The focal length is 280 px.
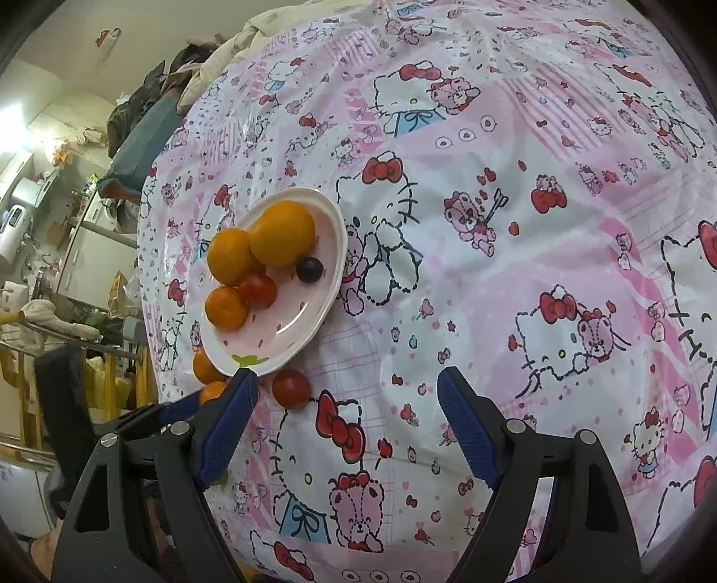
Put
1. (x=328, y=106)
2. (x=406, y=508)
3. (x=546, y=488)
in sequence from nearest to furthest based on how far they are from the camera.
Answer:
(x=546, y=488), (x=406, y=508), (x=328, y=106)

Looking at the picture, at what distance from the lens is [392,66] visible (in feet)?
0.84

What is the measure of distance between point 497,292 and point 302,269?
16.0 cm

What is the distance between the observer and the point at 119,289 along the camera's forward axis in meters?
1.55

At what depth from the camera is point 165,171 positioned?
0.44 meters

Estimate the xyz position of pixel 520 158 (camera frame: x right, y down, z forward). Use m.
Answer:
(0.130, -0.104, 0.157)

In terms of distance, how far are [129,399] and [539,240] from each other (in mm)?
2051

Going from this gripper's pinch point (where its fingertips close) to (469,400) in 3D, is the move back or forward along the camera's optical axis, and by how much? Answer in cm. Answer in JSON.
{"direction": "back", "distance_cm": 4.4}

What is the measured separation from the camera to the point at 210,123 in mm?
469

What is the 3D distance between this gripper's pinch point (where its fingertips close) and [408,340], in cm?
6.1

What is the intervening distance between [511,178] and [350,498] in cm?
25.5

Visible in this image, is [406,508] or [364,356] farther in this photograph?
[364,356]

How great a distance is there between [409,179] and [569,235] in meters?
0.13

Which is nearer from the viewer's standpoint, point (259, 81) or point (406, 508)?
point (406, 508)

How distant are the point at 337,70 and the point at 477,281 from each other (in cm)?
36.0

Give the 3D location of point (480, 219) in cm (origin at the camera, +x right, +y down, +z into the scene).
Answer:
(9.4, -5.6, 17.5)

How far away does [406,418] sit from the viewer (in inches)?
6.13

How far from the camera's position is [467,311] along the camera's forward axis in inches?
6.39

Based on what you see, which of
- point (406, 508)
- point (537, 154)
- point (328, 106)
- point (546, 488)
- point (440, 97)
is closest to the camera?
point (546, 488)

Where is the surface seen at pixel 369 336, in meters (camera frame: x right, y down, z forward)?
(0.016, 0.027, 0.198)

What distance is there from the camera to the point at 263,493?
194 mm

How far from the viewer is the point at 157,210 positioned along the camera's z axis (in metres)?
0.44

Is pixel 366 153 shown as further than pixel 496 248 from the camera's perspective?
Yes

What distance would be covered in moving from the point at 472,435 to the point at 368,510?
4.73 inches

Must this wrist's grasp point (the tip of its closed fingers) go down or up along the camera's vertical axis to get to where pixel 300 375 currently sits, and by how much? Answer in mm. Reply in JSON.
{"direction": "down", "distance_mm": 23}

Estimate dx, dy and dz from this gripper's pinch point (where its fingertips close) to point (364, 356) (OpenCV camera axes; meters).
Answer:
(0.011, 0.005, 0.066)

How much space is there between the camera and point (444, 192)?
0.603 feet
